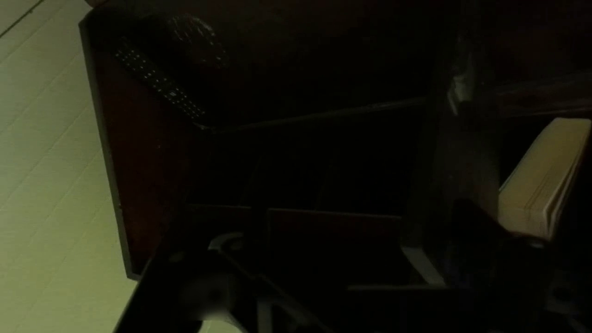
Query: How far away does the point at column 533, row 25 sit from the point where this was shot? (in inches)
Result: 10.5 inches.
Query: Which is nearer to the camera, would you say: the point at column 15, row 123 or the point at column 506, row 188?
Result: The point at column 506, row 188.
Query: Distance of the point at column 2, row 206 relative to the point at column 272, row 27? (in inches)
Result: 26.1 inches.
